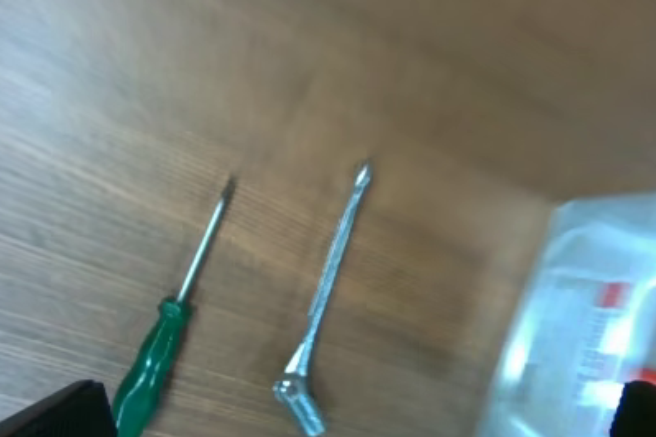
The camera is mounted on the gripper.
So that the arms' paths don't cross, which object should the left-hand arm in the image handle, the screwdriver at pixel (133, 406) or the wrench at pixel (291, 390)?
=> the screwdriver
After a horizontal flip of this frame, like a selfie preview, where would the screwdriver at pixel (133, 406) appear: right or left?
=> right
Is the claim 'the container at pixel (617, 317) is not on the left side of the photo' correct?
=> yes
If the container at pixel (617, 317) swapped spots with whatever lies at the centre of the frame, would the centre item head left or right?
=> right
